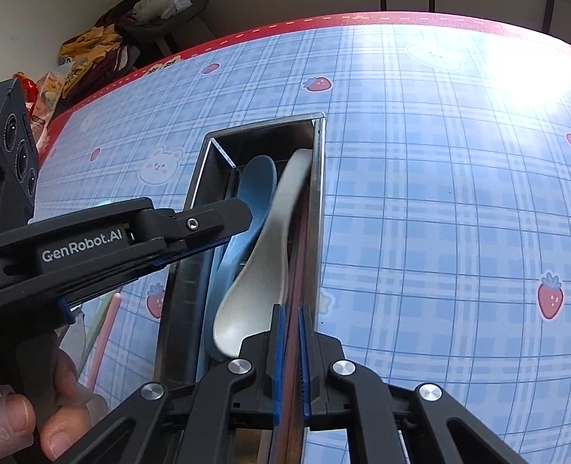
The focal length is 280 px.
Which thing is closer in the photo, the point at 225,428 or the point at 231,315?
the point at 225,428

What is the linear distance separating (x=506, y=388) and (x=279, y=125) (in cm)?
23.4

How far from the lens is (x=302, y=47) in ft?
0.971

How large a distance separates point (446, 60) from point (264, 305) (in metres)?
0.296

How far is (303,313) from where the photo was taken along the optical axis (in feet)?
0.373

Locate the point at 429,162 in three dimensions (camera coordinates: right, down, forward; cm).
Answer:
(10.7, -5.3, 18.7)

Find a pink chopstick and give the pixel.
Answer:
(298, 283)

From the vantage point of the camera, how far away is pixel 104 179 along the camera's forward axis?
1.050 ft

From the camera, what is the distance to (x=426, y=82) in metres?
0.218

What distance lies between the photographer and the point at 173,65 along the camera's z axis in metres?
0.399

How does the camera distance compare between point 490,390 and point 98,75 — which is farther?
point 98,75

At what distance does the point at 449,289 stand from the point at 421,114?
148mm

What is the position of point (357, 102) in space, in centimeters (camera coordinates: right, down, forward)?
(6.5, -11.7, 23.1)

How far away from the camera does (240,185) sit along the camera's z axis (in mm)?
213

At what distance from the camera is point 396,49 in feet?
0.819

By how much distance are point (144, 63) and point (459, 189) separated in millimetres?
1073

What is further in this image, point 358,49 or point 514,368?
point 358,49

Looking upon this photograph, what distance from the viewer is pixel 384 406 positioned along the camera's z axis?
0.198 ft
